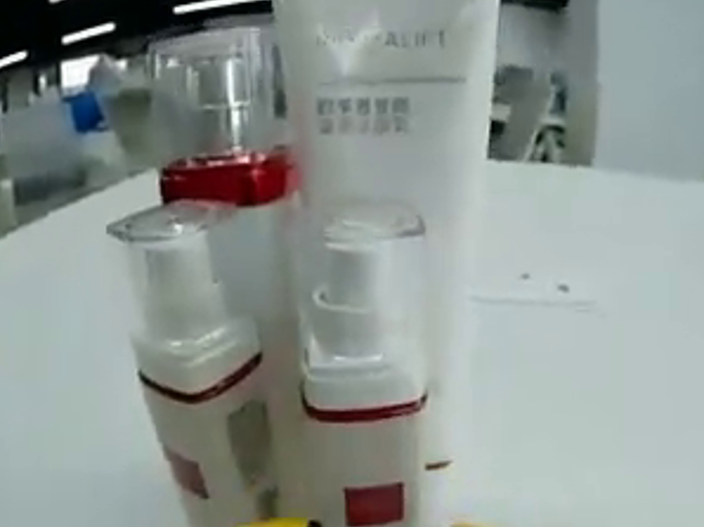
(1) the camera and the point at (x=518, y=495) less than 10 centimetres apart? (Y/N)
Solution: N
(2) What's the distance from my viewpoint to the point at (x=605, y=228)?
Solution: 50.6 centimetres
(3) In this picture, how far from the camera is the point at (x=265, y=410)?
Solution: 12.7 centimetres
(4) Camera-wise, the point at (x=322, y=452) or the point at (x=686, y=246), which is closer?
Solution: the point at (x=322, y=452)
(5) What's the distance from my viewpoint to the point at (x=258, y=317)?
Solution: 12.3 centimetres
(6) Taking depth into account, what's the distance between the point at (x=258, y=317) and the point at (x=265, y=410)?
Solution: 2.6 centimetres
